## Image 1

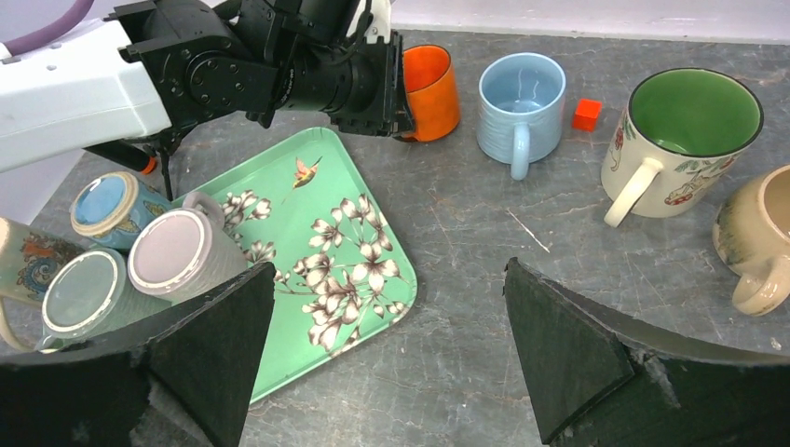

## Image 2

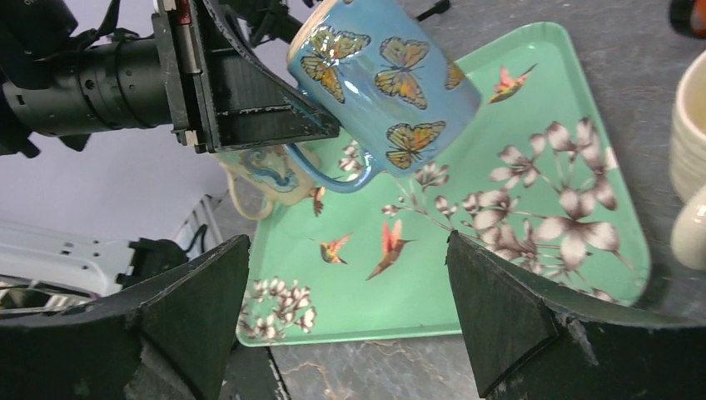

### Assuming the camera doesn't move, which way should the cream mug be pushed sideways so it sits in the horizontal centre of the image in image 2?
left

